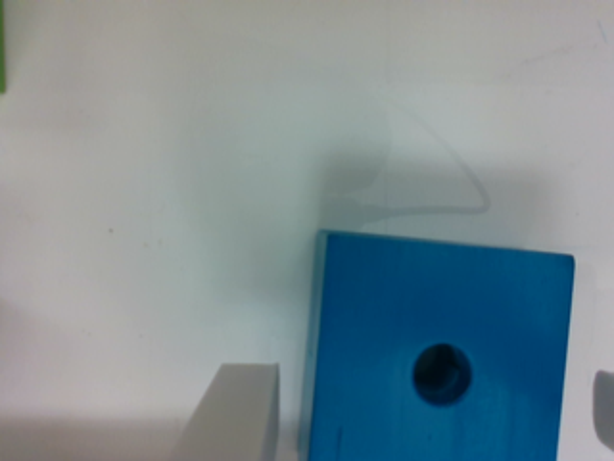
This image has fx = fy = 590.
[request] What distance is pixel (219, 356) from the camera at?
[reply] 18.5 cm.
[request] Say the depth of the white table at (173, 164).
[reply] 18.1 cm.
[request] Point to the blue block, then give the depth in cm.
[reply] (442, 317), 16.0 cm
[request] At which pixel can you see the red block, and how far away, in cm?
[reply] I can't see the red block here.
